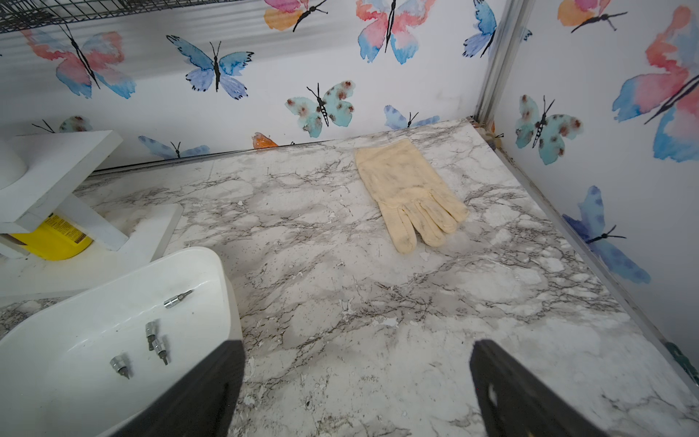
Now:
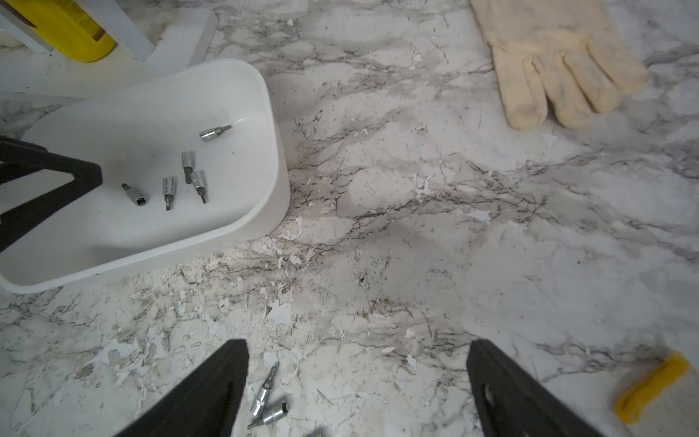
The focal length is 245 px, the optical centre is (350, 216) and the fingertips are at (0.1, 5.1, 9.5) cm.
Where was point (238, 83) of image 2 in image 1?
[195, 260]
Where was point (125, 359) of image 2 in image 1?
out of view
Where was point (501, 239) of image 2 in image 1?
[407, 338]
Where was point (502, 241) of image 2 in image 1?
[408, 339]
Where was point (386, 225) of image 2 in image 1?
[323, 347]
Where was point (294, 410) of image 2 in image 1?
out of view
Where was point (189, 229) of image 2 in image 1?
[149, 393]
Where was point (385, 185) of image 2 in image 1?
[319, 314]
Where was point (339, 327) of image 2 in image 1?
out of view
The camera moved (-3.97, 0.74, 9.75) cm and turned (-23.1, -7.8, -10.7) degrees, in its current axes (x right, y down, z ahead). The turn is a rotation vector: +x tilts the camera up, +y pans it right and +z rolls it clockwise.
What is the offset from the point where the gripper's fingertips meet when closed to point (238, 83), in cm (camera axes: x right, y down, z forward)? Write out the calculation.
Match in image 1: (195, 260)
Lens distortion: small, but non-square pixels can throw off triangulation
Depth by eye: about 24.5 cm
Right of the camera: about -11.3 cm
Down from the camera: about -12.5 cm
From the fingertips = (right, down, depth) - fingertips = (-11.3, -12.5, 24.5) - (0.1, 5.1, 9.5) = (-11.4, -17.6, 15.0) cm
If I closed now, would that point be between the fingertips? no
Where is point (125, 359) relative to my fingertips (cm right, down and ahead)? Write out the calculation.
Match in image 1: out of view, so can't triangulate
Depth by eye: about 22.5 cm
Right of the camera: about -20.8 cm
Down from the camera: about 12.3 cm
From the fingertips = (right, down, depth) - fingertips = (-20.8, 12.3, 22.5) - (0.1, 5.1, 9.5) = (-20.9, 7.2, 13.0) cm
If I closed now, would that point be between the fingertips? no
